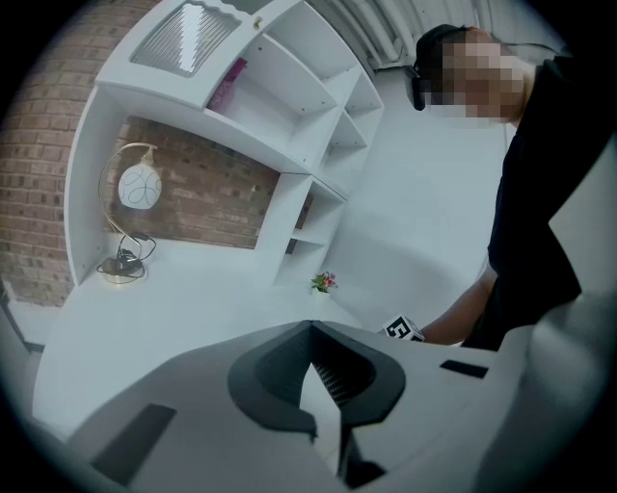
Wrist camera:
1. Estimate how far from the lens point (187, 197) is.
51.8 cm
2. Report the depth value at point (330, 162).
83.7 cm
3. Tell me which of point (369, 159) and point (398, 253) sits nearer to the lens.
Point (398, 253)
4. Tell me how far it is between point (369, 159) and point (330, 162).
29.5 cm
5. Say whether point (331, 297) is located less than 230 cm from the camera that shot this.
Yes
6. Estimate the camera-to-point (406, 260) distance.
69.1 cm
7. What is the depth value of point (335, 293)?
93.8 cm
